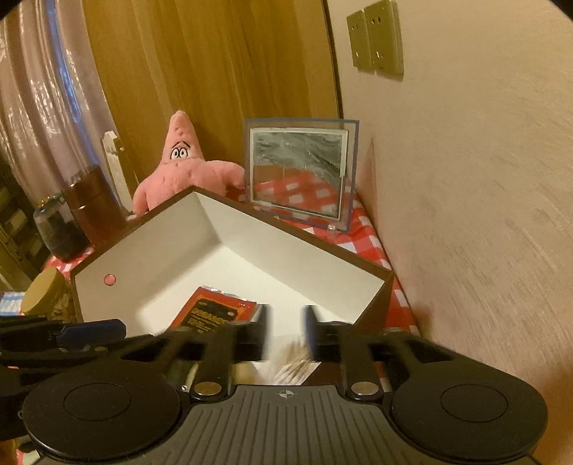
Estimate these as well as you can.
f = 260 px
Between the spot at pixel (296, 186) and the spot at pixel (440, 97), the lens is nearest to the spot at pixel (440, 97).
Taking the spot at pixel (434, 70) as the reference, the spot at pixel (197, 55) is farther away by twenty-six centimetres.
The photo places the spot at pixel (218, 356) at a depth of seven centimetres.
Measured from the camera, the spot at pixel (244, 170) is fifty centimetres away.
